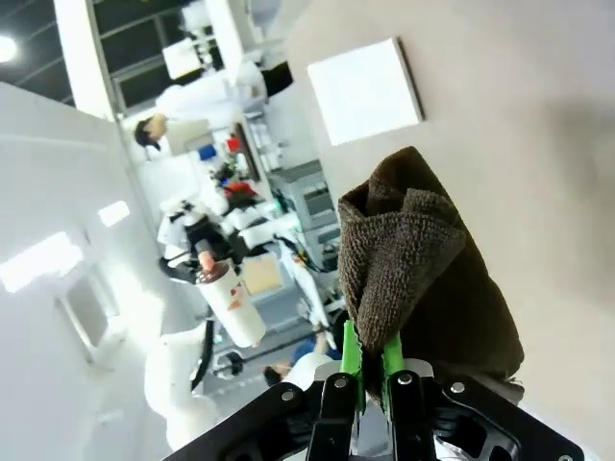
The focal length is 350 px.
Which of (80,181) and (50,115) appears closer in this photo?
(50,115)

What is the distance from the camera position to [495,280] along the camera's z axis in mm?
358

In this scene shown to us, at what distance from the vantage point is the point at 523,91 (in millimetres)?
226

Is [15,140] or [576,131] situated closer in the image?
[576,131]

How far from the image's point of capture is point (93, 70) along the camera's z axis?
4.456 m

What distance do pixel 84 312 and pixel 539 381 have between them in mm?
3045

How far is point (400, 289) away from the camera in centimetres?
11.5

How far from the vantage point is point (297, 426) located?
0.306ft

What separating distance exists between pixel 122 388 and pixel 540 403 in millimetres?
3068

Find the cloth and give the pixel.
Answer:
(409, 279)

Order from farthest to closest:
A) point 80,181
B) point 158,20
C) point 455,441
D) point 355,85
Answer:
point 158,20 → point 80,181 → point 355,85 → point 455,441

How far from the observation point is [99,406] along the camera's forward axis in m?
2.084

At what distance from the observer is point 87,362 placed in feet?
7.289

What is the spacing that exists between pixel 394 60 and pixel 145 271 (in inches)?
189.40

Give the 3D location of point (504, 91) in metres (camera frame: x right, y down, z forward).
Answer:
(0.172, -0.127, 0.246)

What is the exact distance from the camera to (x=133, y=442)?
225.9cm

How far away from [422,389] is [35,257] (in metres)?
2.775

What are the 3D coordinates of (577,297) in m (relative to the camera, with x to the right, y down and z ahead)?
(0.242, 0.050, 0.240)
